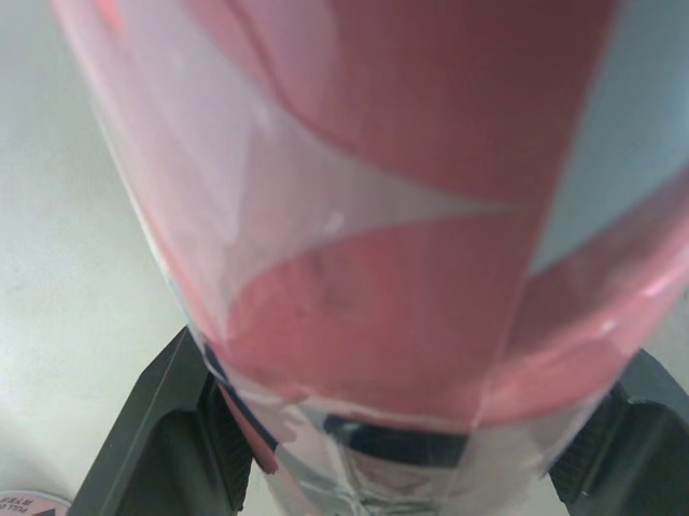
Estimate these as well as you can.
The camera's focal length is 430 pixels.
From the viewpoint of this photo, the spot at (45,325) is 12 centimeters away.
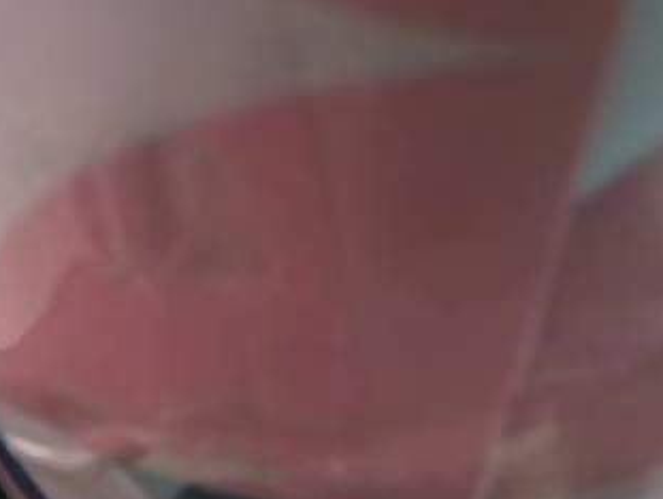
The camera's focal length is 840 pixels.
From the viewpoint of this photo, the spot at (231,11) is 5 centimeters away.
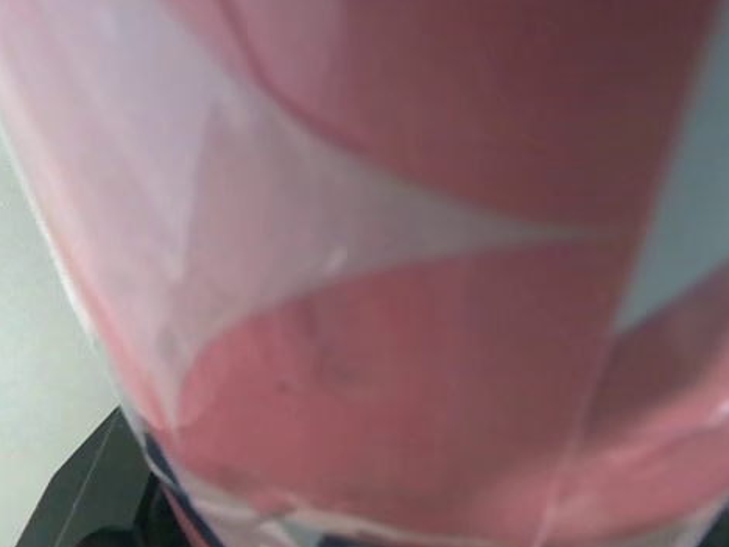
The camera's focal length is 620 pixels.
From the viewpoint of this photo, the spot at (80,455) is 7 centimeters away.
